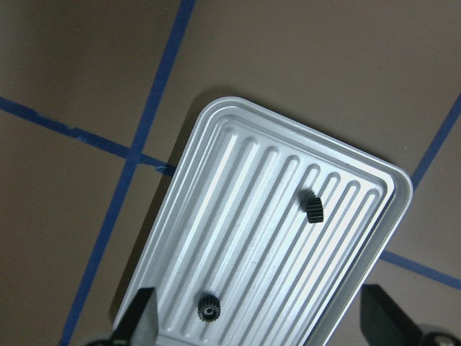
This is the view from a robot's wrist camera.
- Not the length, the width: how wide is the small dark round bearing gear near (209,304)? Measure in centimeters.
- 2.0 cm.
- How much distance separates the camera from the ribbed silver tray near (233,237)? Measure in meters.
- 0.307 m.
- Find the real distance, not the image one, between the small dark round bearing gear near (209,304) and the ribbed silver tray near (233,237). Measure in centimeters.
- 6.7 cm.
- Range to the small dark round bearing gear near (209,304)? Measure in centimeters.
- 31.2 cm.
